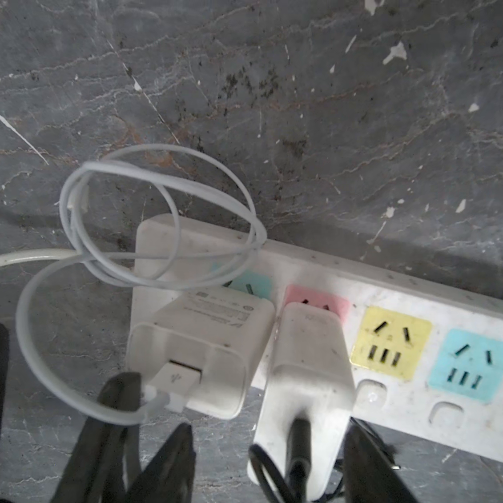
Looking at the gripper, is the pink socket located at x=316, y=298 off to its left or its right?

I'd say right.

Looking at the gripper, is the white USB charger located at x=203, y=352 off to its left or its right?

I'd say left.

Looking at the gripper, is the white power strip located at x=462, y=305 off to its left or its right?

I'd say right.

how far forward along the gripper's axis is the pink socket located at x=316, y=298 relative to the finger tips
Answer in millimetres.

70 millimetres or so.

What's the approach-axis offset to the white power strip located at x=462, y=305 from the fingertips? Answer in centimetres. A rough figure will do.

It's 6 centimetres.

